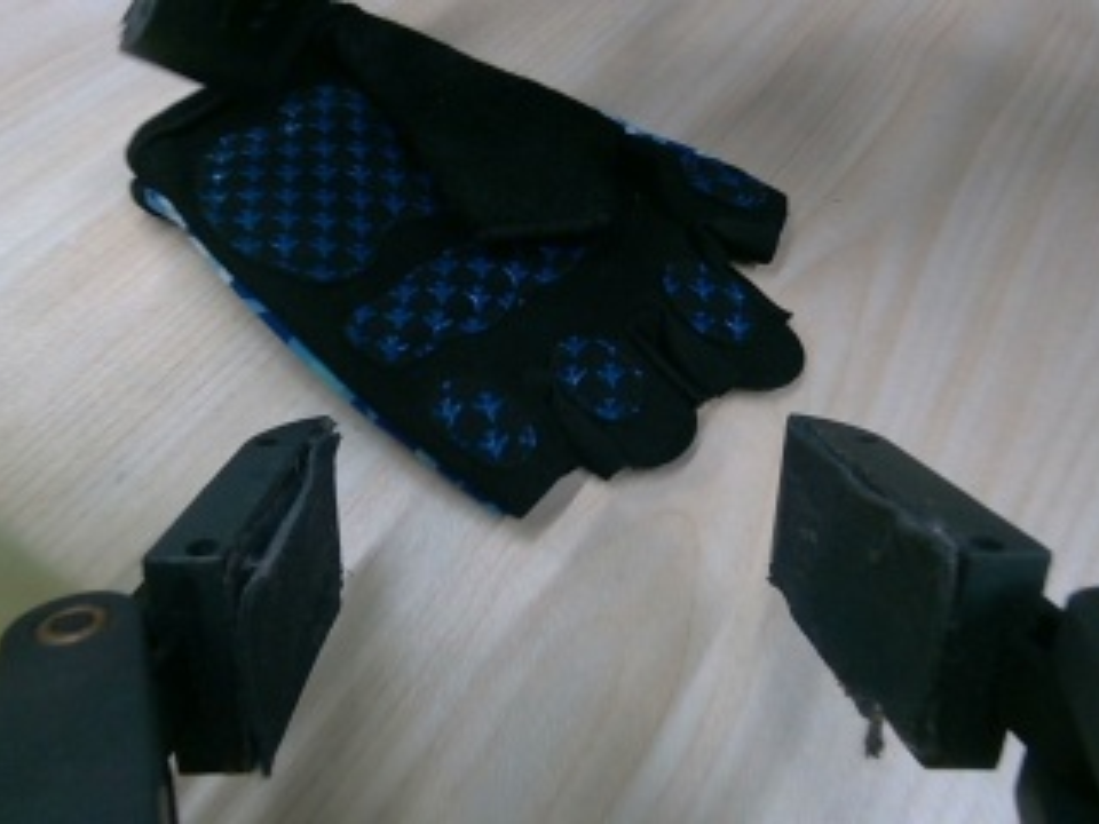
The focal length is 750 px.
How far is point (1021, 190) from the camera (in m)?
0.164
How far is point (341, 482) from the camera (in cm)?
12.5
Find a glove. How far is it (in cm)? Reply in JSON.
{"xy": [472, 242], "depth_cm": 13.7}
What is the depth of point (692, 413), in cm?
12.6
